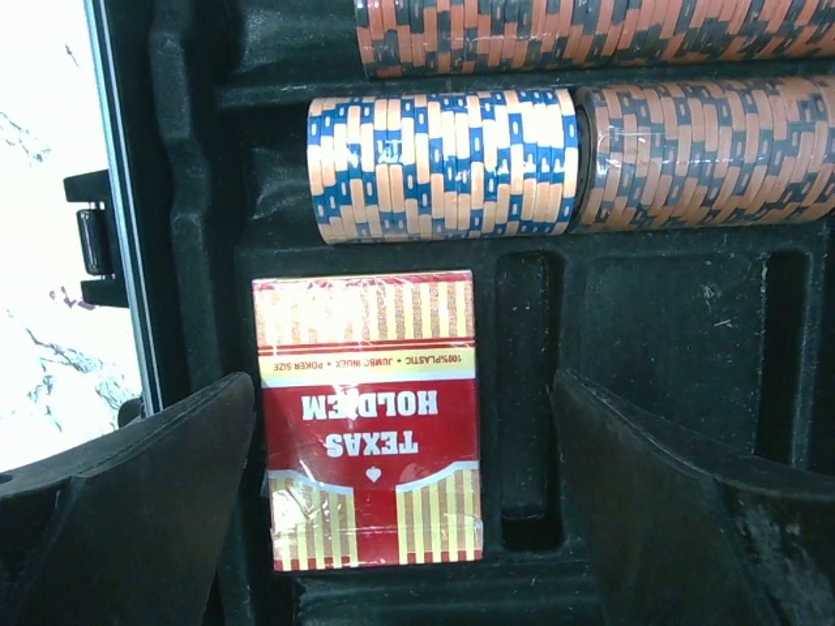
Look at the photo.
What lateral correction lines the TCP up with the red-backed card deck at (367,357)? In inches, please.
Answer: Left by 0.4 inches
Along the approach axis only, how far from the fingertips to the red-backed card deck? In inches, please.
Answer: 0.4 inches
